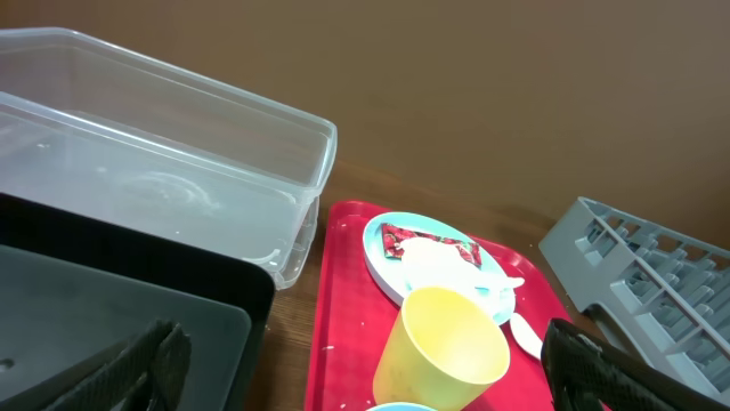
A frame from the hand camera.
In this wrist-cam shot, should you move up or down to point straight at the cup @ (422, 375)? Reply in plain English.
In the camera picture, the vertical way to aim at the cup @ (422, 375) is down.
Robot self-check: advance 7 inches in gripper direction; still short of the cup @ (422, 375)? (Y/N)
N
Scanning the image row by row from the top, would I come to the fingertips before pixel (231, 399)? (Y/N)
Y.
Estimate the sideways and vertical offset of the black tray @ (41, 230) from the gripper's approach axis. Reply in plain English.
In the end effector's frame, pointing the fingers straight at the black tray @ (41, 230) calls for a shift of 9.2 inches to the left and 2.3 inches down.
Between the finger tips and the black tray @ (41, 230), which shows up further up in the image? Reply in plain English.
The black tray @ (41, 230) is further up in the image.
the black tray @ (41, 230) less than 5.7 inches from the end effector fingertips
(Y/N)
N
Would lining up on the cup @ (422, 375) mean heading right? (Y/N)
Y
